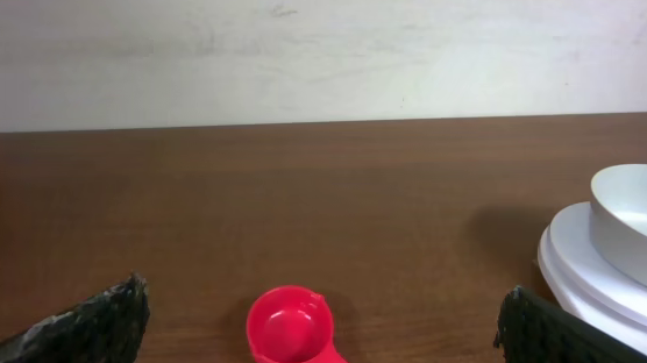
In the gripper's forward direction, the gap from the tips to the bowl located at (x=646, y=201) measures 20.4cm.
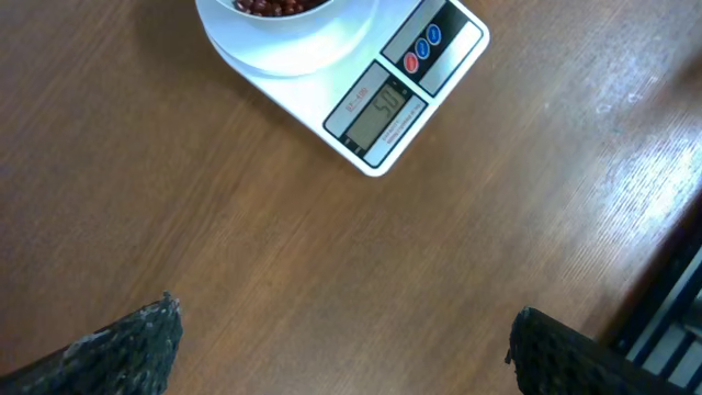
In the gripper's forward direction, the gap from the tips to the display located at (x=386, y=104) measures 21.4cm.
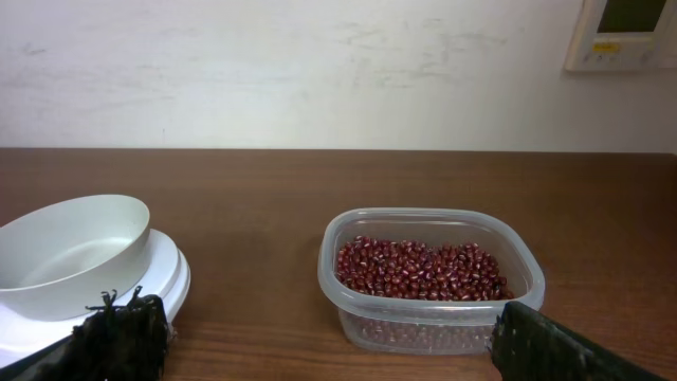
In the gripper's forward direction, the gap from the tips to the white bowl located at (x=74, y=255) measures 18.5cm.
